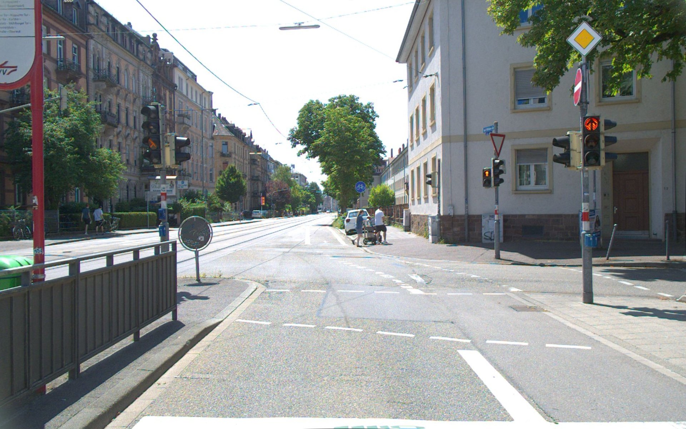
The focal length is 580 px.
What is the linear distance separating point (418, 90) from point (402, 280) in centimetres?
1922

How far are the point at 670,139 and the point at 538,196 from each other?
15.7ft

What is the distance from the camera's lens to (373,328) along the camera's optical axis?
7672 millimetres

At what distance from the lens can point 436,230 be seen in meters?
23.8

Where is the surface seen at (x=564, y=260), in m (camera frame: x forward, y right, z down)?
(16.89, 6.32, 1.39)

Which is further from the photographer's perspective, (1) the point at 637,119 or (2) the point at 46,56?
(1) the point at 637,119

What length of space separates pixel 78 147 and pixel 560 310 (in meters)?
34.8

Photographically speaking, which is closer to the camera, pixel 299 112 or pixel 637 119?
pixel 637 119

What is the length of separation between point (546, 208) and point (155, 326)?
18.1 meters

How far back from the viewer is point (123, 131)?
191 ft

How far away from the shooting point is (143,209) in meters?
55.9

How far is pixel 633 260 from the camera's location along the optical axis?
15886 millimetres

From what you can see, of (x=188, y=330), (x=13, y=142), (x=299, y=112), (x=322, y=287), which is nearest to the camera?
(x=188, y=330)

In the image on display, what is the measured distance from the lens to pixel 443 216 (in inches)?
917

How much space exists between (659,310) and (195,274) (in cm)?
949

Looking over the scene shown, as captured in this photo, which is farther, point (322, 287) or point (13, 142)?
point (13, 142)

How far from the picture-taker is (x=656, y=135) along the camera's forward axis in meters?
20.3

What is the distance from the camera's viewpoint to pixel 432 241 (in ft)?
78.4

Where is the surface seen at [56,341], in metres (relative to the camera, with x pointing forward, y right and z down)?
(4.44, -2.25, 0.95)

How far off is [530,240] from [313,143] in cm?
3872

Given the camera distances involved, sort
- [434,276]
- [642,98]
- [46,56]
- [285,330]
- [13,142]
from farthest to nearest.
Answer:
[13,142]
[642,98]
[434,276]
[285,330]
[46,56]

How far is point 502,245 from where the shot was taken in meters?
21.0

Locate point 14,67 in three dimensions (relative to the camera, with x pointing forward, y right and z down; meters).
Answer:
(4.38, -2.54, -1.04)
